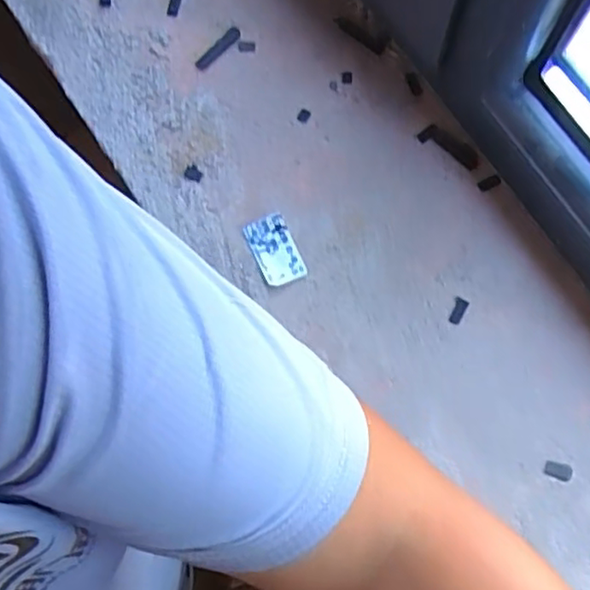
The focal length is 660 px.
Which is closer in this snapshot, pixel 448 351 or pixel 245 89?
pixel 448 351

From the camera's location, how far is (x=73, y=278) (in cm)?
18.5

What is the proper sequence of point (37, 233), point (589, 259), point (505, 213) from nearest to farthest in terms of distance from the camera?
point (37, 233) → point (589, 259) → point (505, 213)

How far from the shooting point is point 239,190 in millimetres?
485

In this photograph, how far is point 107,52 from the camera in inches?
20.21

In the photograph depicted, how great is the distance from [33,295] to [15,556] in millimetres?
97

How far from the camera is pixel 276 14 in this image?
51.7 centimetres

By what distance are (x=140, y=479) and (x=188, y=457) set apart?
0.01 meters

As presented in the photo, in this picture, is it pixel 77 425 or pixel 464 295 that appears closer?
pixel 77 425

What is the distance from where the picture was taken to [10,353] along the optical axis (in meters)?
0.17

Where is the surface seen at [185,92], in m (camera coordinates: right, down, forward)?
(-0.083, -0.155, 0.506)

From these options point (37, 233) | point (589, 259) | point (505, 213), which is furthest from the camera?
point (505, 213)

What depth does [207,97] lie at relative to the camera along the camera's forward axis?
504 millimetres

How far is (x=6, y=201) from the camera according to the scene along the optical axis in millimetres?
173

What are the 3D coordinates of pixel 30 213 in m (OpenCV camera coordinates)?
(-0.070, -0.022, 0.178)

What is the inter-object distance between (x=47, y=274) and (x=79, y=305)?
1.2 cm

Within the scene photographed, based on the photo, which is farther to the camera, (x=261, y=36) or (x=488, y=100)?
(x=261, y=36)

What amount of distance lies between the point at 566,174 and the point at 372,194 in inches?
5.32

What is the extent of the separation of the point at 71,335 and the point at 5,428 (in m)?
0.03

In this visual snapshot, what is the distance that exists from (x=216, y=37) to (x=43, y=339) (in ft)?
1.31

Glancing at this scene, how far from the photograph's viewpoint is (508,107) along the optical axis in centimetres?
41.4

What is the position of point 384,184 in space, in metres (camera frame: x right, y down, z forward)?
(0.066, -0.081, 0.480)

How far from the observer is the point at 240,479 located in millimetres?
215
